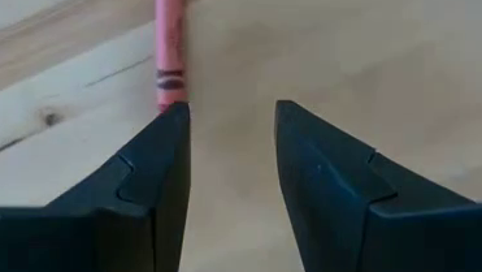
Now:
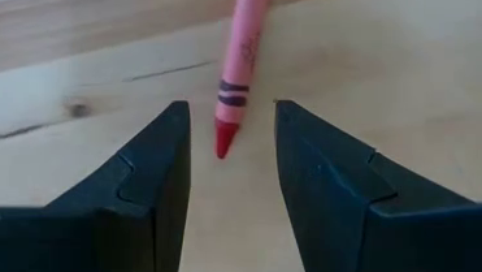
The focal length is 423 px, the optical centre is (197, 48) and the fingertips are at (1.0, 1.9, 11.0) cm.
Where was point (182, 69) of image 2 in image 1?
[127, 68]
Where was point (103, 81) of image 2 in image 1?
[66, 90]
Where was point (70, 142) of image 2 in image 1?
[48, 148]
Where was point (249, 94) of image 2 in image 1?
[183, 77]
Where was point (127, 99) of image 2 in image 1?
[89, 102]
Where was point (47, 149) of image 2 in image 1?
[30, 157]
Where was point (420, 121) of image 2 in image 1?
[342, 77]
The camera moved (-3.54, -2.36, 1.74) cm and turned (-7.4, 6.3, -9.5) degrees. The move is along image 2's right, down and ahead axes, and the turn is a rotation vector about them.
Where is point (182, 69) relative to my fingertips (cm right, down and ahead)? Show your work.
Match in image 1: (127, 68)
Lens distortion: small
Without the rotation = (127, 68) rotated by (7.4, -6.3, 9.5) degrees = (80, -3)
Parallax in x = 80 - 182 = -102 px
Pixels from centre = 80 - 197 = -117 px
Depth = (focal length * move right - pixels from centre * move ahead) / parallax = (423 * (-3.54) - (-117) * 1.74) / (-102) = (-1497.42 - (-203.58)) / (-102) = -1293.84 / (-102) = 12.7 cm
Right of the camera = (x - centre x) * depth / focal length = (182 - 197) * 12.7 / 423 = -0.5 cm
Down from the camera = (y - centre y) * depth / focal length = (69 - 48) * 12.7 / 423 = 0.6 cm
Offset = (right, down, depth) - fingertips = (-0.5, 0.6, 12.7) - (1.0, 1.9, 11.0) = (-1.5, -1.3, 1.7) cm
Between the fingers? no
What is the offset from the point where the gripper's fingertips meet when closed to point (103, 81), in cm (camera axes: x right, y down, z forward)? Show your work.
Match in image 1: (66, 90)
Lens distortion: small
Without the rotation = (66, 90) rotated by (7.4, -6.3, 9.5) degrees = (13, 9)
Parallax in x = 13 - 103 = -90 px
Pixels from centre = 13 - 197 = -184 px
Depth = (focal length * move right - pixels from centre * move ahead) / parallax = (423 * (-3.54) - (-184) * 1.74) / (-90) = (-1497.42 - (-320.16)) / (-90) = -1177.26 / (-90) = 13.1 cm
Right of the camera = (x - centre x) * depth / focal length = (103 - 197) * 13.1 / 423 = -2.9 cm
Down from the camera = (y - centre y) * depth / focal length = (81 - 48) * 13.1 / 423 = 1.0 cm
Offset = (right, down, depth) - fingertips = (-2.9, 1.0, 13.1) - (1.0, 1.9, 11.0) = (-3.9, -0.9, 2.1) cm
Between the fingers? no
